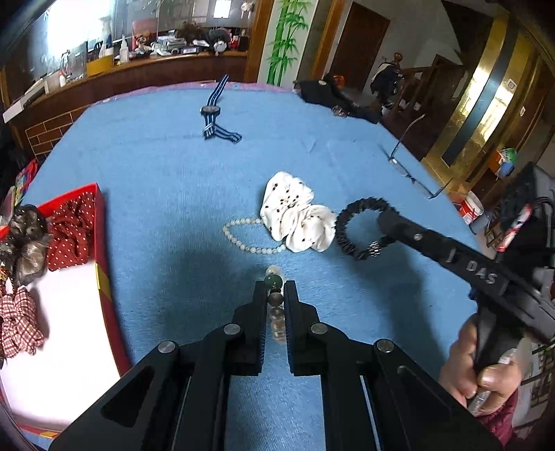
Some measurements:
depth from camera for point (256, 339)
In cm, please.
7.5 centimeters
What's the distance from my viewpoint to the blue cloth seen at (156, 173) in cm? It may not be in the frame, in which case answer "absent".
25.1 centimeters
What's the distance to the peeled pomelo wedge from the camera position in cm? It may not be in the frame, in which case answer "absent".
absent
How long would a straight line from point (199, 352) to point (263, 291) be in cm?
5.1 centimeters
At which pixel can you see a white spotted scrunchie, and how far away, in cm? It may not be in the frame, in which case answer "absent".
(294, 215), 21.3 centimeters
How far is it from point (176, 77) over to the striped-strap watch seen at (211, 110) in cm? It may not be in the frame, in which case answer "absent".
37.7 centimeters
